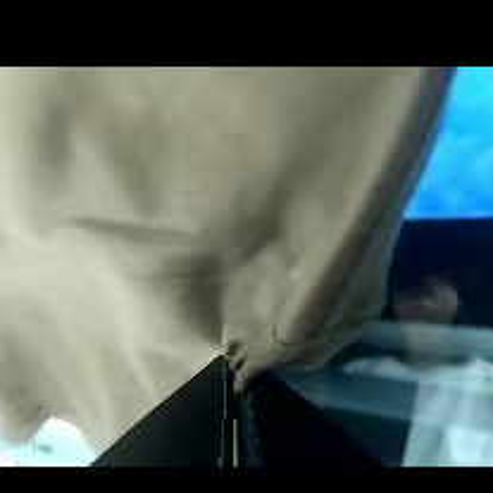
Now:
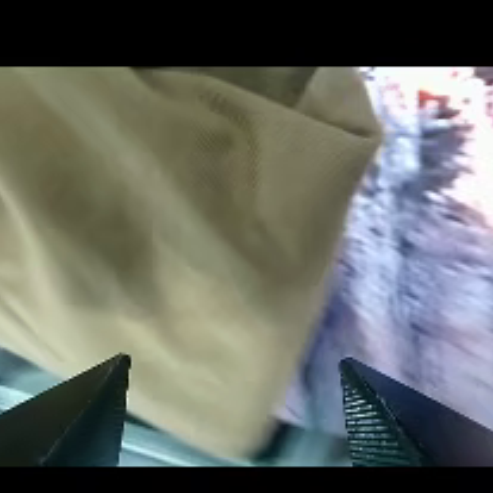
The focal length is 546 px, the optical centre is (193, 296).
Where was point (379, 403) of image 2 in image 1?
on the gripper
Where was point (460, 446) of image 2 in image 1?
on the gripper
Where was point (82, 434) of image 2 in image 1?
on the gripper
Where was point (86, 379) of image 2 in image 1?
on the gripper
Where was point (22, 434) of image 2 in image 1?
on the gripper
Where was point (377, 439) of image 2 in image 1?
on the gripper
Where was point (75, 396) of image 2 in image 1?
on the gripper
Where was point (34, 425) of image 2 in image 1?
on the gripper
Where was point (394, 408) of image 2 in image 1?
on the gripper
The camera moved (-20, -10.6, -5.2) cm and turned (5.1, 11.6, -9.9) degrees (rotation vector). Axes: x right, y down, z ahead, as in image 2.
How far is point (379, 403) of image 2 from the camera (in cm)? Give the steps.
Same point in image 1: it moves with the camera, so can't triangulate
Depth ≈ 14.5 cm
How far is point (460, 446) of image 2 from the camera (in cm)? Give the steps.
Same point in image 1: it moves with the camera, so can't triangulate
Depth ≈ 11.3 cm
